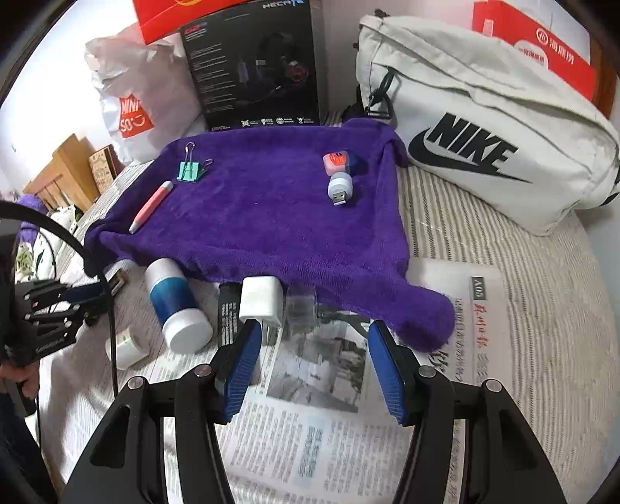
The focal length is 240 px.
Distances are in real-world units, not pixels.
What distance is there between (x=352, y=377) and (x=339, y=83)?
1.445 feet

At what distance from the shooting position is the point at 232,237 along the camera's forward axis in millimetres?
212

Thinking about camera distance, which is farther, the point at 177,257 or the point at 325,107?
the point at 325,107

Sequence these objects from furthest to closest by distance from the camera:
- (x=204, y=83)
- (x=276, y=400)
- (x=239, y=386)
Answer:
(x=204, y=83) → (x=276, y=400) → (x=239, y=386)

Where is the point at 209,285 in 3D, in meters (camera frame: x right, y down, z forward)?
(-0.091, 0.018, 0.190)

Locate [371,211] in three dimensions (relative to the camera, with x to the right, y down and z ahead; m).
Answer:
(0.053, -0.049, 0.215)

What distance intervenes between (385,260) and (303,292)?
0.057 meters

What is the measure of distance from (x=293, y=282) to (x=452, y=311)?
0.345 ft

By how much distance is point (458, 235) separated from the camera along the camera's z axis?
200 millimetres

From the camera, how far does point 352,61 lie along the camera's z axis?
293mm

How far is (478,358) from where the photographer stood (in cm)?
13.3

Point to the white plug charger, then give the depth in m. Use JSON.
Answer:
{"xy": [260, 299], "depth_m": 0.151}

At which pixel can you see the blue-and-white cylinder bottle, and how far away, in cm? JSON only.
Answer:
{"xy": [173, 302], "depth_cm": 14.4}

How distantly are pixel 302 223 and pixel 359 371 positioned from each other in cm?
13.5

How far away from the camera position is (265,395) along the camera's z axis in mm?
138

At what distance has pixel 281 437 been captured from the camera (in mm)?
120

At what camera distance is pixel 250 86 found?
28.5 cm

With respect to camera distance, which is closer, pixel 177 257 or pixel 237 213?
pixel 177 257

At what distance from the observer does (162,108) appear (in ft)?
0.887
